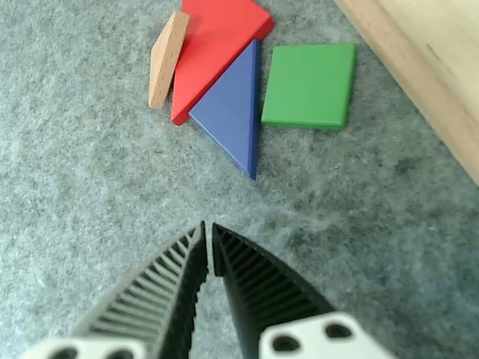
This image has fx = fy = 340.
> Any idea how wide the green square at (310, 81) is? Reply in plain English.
3.5 centimetres or so.
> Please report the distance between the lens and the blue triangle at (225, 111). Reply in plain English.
Roughly 15.6 centimetres.
